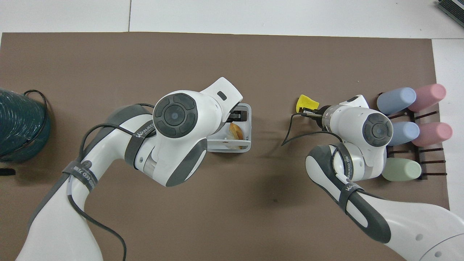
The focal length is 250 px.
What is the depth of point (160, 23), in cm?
93.5
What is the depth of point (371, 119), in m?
0.53
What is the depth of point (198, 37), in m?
0.93
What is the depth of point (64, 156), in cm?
85.5
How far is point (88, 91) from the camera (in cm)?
89.3
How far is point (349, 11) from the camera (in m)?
0.95
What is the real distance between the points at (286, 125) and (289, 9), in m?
0.46
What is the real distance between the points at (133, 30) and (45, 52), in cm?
33.6
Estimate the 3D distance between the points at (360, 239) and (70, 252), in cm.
84.5
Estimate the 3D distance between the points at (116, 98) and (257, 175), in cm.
56.9
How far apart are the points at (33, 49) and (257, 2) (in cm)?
86.1
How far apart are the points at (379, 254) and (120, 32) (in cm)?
119.9
